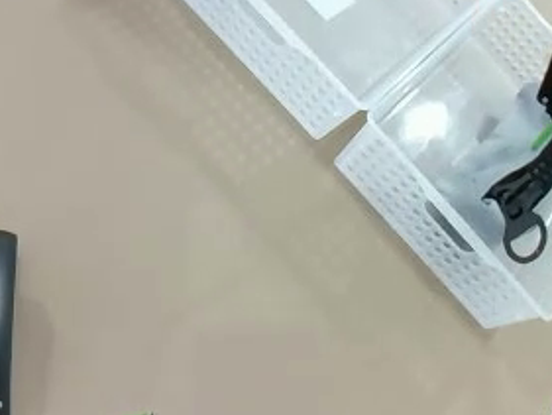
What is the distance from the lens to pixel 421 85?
65.5cm

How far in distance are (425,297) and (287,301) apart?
0.410 ft

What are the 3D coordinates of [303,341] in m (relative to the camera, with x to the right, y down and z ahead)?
(0.020, 0.095, 0.502)

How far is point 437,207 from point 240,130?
16.2 cm

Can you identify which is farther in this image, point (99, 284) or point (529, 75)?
point (529, 75)

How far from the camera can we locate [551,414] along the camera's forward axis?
0.580m

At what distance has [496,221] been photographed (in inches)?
24.81

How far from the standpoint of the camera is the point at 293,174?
55.3 centimetres

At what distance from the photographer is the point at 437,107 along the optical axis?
2.150ft

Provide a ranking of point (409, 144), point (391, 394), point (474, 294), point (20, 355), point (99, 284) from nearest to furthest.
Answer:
point (20, 355)
point (99, 284)
point (391, 394)
point (474, 294)
point (409, 144)

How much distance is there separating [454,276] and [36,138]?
1.106 ft

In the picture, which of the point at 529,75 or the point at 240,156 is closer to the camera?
the point at 240,156

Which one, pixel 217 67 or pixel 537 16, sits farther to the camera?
pixel 537 16

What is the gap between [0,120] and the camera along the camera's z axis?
0.465 meters

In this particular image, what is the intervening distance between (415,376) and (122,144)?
280mm

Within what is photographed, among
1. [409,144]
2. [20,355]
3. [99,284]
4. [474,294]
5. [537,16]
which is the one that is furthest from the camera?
[537,16]

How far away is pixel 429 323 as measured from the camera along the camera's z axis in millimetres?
555

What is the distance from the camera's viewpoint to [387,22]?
671mm

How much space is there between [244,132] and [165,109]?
0.064 m

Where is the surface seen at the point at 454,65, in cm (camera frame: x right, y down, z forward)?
(17.9, -14.2, 69.1)

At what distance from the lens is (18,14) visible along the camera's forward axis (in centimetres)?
50.0

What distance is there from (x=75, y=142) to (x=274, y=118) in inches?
6.43

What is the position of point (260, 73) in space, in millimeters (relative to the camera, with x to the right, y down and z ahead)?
(-13, -108, 568)
